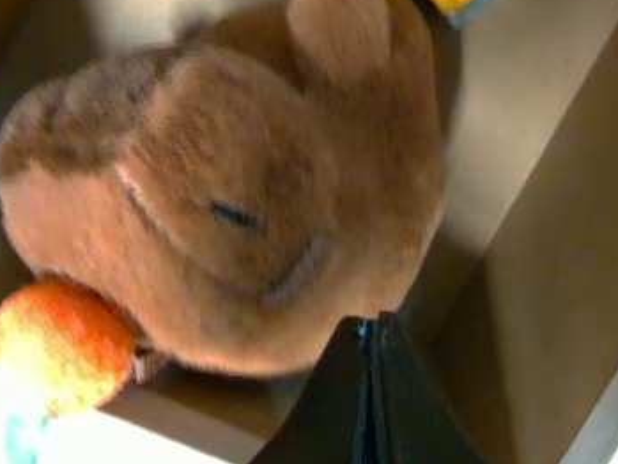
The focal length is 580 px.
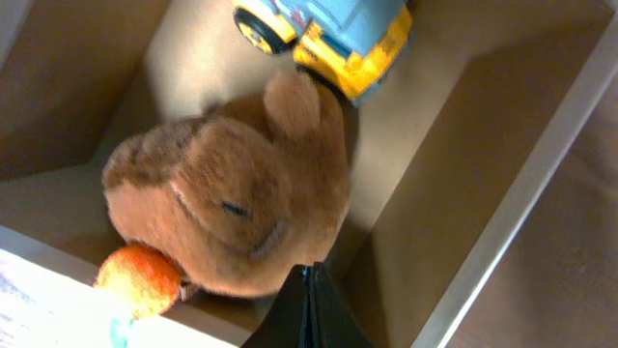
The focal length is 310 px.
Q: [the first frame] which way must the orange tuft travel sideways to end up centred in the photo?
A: right
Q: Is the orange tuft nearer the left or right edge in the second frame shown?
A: left
